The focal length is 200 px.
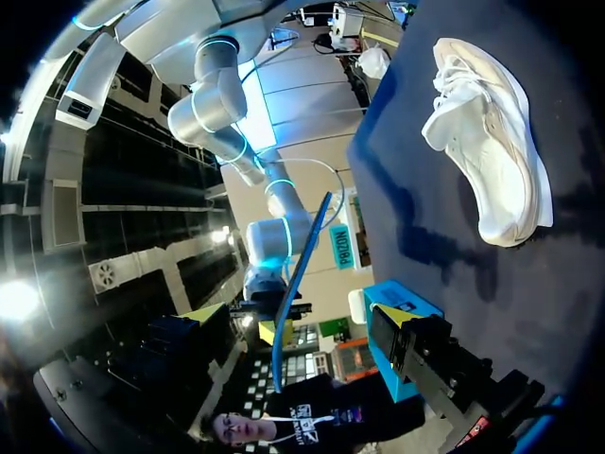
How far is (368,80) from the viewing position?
170.0cm

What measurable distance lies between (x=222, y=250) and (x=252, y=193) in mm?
5616

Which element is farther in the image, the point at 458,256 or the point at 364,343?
the point at 364,343

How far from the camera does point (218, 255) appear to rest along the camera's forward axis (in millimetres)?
6907

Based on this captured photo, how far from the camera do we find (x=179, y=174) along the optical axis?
5.37m

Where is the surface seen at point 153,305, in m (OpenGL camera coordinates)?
(-3.776, -1.905, -3.845)

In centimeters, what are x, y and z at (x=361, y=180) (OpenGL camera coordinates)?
(29.1, 24.7, -90.5)

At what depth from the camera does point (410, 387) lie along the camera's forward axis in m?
0.39

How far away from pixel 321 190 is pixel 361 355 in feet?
9.61

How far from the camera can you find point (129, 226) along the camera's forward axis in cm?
354.3

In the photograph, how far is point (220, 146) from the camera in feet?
1.56

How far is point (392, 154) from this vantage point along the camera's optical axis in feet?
1.72

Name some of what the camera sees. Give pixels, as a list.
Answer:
- shoe [493,143]

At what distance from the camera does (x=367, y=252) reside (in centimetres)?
183.7

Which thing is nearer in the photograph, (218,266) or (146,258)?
(146,258)

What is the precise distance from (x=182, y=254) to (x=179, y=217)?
115.4 cm

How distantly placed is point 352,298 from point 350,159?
1.72 m

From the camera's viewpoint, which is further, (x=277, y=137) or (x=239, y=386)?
(x=239, y=386)
